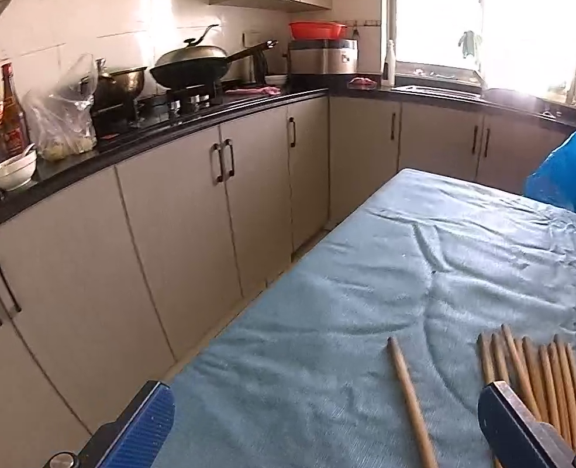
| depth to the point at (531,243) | 415 millimetres |
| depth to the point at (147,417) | 89 millimetres |
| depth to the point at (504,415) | 78 millimetres |
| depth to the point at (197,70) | 1182 millimetres |
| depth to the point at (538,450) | 59 millimetres |
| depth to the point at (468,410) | 212 millimetres |
